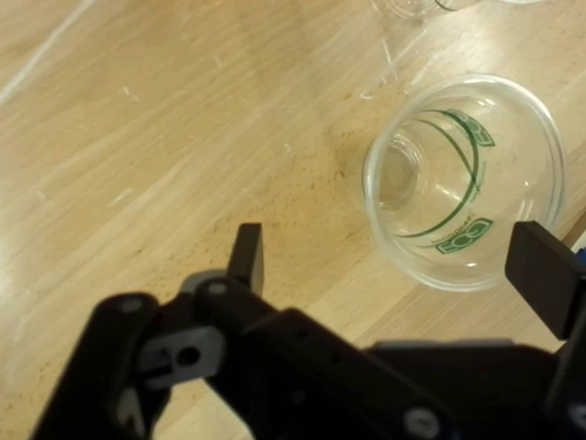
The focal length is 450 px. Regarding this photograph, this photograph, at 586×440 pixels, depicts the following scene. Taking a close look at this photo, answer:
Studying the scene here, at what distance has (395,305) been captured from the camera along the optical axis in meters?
0.314

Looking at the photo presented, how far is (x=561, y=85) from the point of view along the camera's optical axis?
313mm

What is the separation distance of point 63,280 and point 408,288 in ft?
0.742

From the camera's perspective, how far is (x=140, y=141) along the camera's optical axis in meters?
0.284

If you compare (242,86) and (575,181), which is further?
(575,181)

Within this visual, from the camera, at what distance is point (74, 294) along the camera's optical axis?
0.948 feet

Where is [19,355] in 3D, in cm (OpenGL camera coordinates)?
(-17.0, -8.5, -28.9)

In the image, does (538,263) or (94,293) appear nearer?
(538,263)

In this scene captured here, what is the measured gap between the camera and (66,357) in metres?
0.292

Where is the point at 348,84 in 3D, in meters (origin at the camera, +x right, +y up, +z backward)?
(0.037, 0.090, -0.295)

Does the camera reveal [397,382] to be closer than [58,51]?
Yes

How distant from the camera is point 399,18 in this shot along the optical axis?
0.968ft

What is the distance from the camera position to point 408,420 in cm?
6.7

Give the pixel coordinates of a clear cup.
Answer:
(464, 183)

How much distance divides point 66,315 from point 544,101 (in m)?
0.355

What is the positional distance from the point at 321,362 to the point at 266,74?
0.791 feet

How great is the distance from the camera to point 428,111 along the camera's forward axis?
0.299 m

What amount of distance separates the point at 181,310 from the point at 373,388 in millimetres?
54
